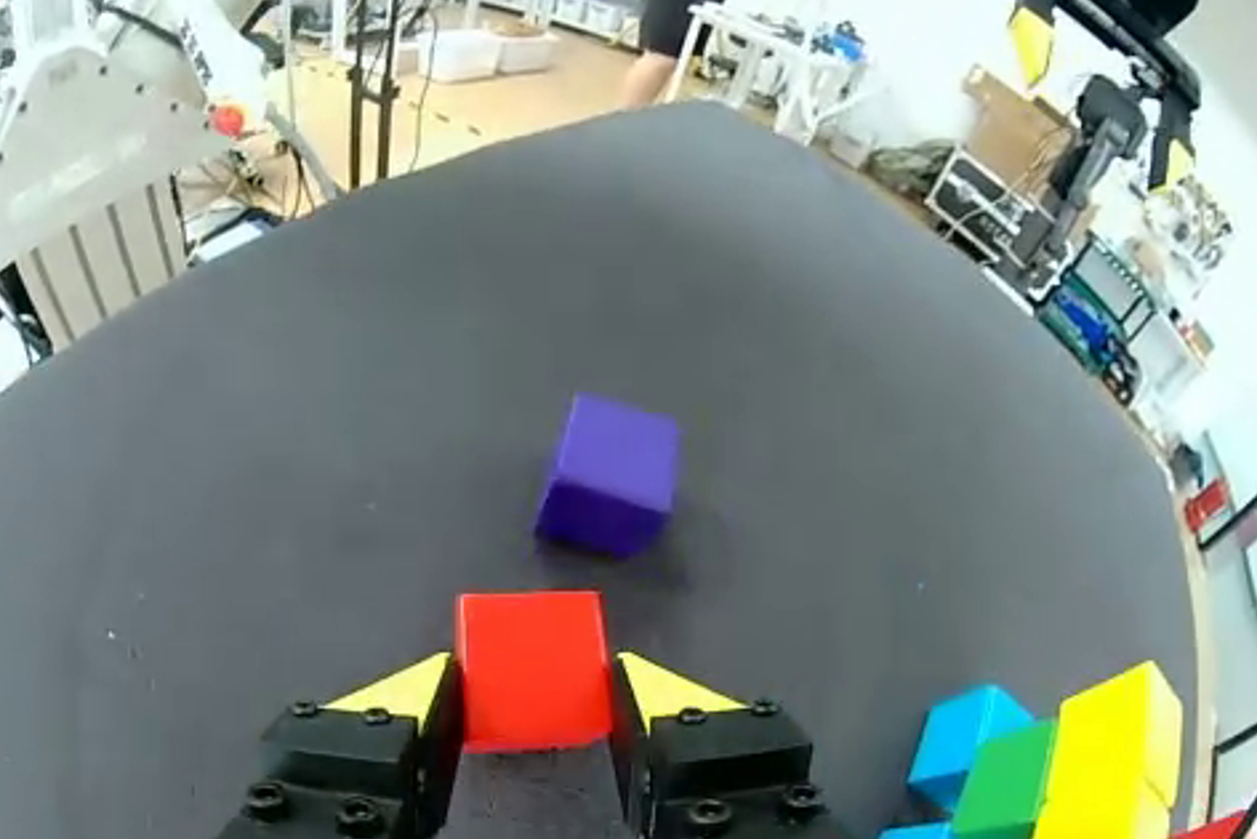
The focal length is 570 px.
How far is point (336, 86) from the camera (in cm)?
225.3
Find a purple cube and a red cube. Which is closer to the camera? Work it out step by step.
Purple cube: pixel (611, 478), depth ≈ 13.7 cm
Red cube: pixel (528, 648), depth ≈ 10.5 cm
Compare the depths: 10.5 < 13.7
Closer: red cube
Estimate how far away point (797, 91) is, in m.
1.65
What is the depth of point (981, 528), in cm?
19.6
